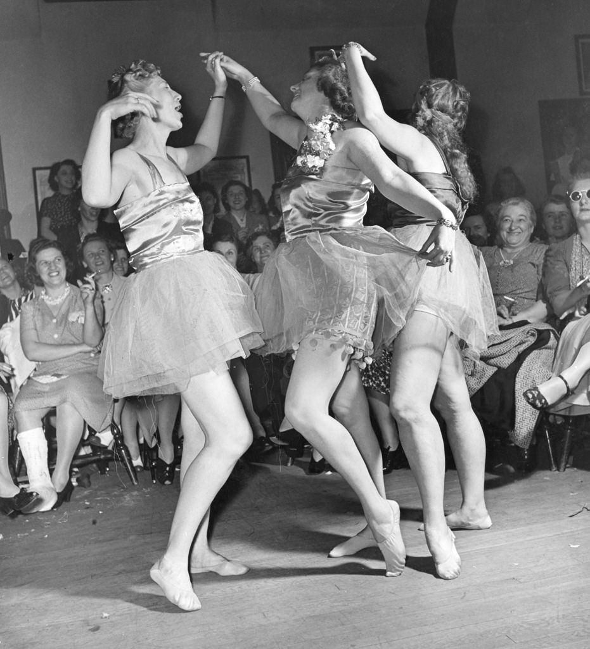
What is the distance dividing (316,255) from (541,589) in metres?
1.18

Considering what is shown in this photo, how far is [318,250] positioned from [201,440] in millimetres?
750

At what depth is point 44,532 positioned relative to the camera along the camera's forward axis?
304 centimetres

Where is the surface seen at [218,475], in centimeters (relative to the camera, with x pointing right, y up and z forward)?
(-22, -44, 220)

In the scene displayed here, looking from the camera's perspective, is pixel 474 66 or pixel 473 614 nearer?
pixel 473 614

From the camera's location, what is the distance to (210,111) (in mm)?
2844

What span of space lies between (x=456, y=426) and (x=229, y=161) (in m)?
2.07

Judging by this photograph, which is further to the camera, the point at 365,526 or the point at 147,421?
the point at 147,421

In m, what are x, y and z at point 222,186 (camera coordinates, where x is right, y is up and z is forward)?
(-0.39, 0.75, 4.08)

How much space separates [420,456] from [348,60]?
1.28 meters

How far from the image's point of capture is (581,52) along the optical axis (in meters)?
3.85

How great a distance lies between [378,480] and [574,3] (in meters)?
2.76

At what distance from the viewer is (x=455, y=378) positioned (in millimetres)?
2656

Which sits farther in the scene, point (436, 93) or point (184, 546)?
point (436, 93)

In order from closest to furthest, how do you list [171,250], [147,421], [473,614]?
[473,614] → [171,250] → [147,421]

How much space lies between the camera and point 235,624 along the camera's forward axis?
2.06 metres

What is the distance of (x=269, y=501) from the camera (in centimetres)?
320

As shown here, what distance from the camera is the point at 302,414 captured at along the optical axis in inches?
87.0

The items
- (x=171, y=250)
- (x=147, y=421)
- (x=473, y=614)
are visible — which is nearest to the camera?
(x=473, y=614)

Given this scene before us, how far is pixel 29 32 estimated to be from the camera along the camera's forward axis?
12.6 feet

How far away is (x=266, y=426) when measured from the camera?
4059 millimetres

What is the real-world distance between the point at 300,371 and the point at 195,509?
0.51 meters

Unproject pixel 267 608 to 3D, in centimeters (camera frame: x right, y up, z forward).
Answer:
(-8, -81, 214)
